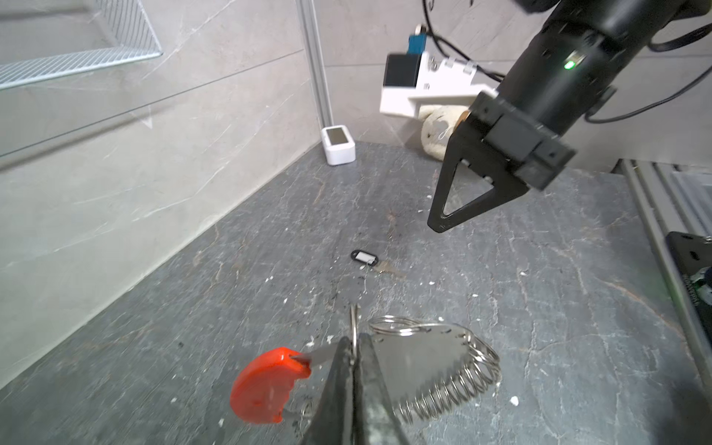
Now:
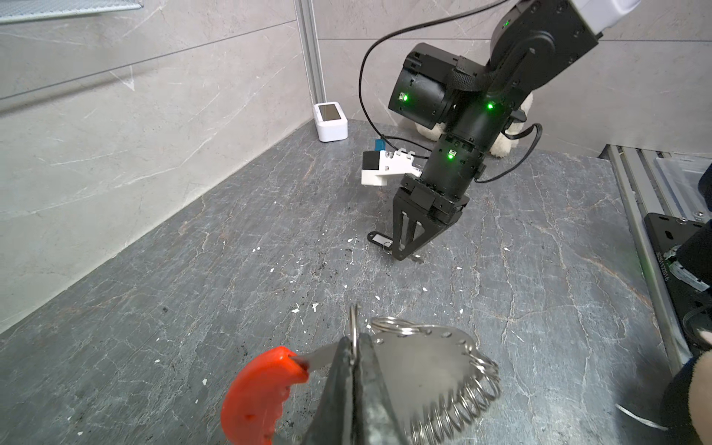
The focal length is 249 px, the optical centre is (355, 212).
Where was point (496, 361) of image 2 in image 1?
[520, 398]
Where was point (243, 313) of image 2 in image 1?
[258, 347]
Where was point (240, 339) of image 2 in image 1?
hidden
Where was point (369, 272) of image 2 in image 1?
[383, 301]
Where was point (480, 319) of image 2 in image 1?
[500, 350]
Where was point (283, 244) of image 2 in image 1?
[295, 273]
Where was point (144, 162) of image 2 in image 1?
[160, 195]
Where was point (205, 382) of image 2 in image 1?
[221, 422]
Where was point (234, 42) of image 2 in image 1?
[244, 76]
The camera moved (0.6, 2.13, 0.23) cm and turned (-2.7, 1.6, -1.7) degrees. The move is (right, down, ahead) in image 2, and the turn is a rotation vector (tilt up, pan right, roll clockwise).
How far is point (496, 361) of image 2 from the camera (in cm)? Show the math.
Match in image 1: (520, 398)
Lens distortion: small, but non-square pixels can throw off triangulation
Depth by eye ~ 25.7 cm
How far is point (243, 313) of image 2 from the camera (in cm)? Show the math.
Match in image 1: (258, 347)
Lens distortion: small, but non-square pixels can throw off triangulation
Depth by eye ~ 32.2 cm
